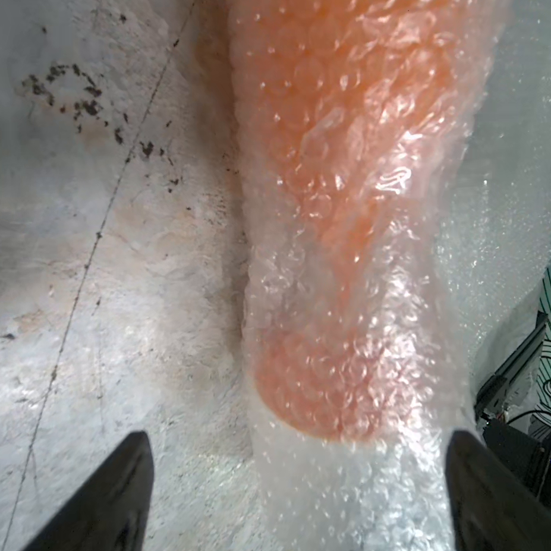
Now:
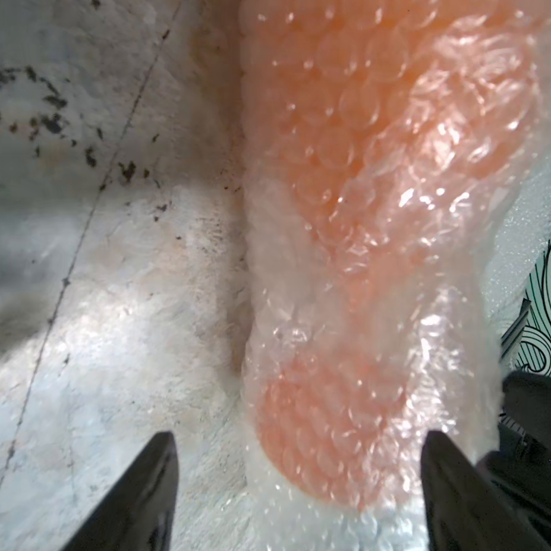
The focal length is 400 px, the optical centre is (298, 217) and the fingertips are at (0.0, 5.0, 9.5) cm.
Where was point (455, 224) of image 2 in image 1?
[396, 171]
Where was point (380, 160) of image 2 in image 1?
[325, 117]
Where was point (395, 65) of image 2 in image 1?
[331, 42]
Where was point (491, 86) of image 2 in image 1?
[405, 53]
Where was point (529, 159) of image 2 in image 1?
[447, 111]
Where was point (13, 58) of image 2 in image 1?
[64, 58]
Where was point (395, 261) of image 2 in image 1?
[354, 206]
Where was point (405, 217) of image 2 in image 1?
[354, 166]
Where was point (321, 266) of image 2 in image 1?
[293, 214]
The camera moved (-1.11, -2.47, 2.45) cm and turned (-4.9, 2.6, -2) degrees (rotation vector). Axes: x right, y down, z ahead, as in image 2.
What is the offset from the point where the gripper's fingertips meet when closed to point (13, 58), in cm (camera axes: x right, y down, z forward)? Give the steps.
Same point in image 1: (64, 58)
Lens distortion: small
With the camera's turn undone = (64, 58) rotated by (4.9, -2.6, 2) degrees = (35, 2)
Shift in y = 2 − 58 = -56 px
Pixels from centre = 2 − 217 = -215 px
Depth = (focal length × move down − pixels from centre × move ahead) / shift = (400 × (-2.47) − (-215) × 2.45) / (-56) = (-988 − (-526.75)) / (-56) = -461.25 / (-56) = 8.2 cm
Right of the camera ≈ -5.9 cm
Down from the camera ≈ -3.1 cm
Offset = (right, down, depth) − fingertips = (-5.9, -3.1, 8.2) − (0.0, 5.0, 9.5) = (-5.9, -8.1, -1.3) cm
Between the fingers? no
